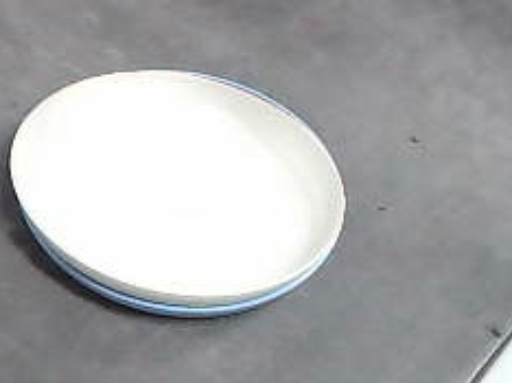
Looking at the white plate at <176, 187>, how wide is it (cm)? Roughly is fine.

Looks like 20 centimeters.

